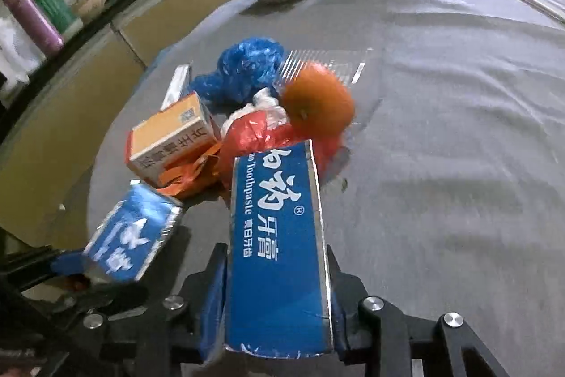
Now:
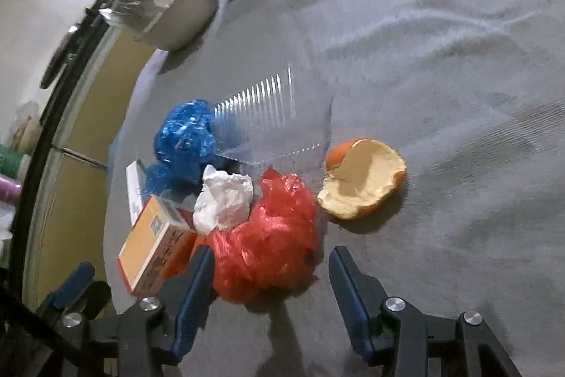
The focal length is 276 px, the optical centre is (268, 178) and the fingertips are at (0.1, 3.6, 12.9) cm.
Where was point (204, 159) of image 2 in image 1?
[260, 85]
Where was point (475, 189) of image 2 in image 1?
[464, 212]
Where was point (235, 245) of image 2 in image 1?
[263, 139]
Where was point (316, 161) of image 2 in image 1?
[348, 133]
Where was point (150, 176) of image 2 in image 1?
[196, 82]
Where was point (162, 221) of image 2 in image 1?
[195, 114]
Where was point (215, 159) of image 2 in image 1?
[269, 89]
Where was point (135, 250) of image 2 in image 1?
[152, 130]
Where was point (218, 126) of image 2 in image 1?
[286, 66]
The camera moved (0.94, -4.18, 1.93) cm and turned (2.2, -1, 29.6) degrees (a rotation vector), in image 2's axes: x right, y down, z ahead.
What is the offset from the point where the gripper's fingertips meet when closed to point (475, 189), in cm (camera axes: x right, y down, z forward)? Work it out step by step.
Same point in image 1: (464, 212)
Lens distortion: too large to triangulate
Estimated depth ≈ 11.2 cm
Right of the camera ≈ 10.6 cm
Down from the camera ≈ 0.6 cm
Offset = (right, down, depth) - fingertips = (10.6, 0.6, 11.2) - (0.1, 3.6, 12.9) = (10.5, -3.0, -1.7) cm
Between the fingers? no
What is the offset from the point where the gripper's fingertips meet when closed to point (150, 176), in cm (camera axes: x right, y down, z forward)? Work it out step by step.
Same point in image 1: (196, 82)
Lens distortion: too large to triangulate
Estimated depth ≈ 27.1 cm
Right of the camera ≈ -12.3 cm
Down from the camera ≈ -0.2 cm
Offset = (right, down, depth) - fingertips = (-12.3, -0.2, 27.1) - (0.1, 3.6, 12.9) = (-12.4, -3.8, 14.2) cm
Between the fingers? no
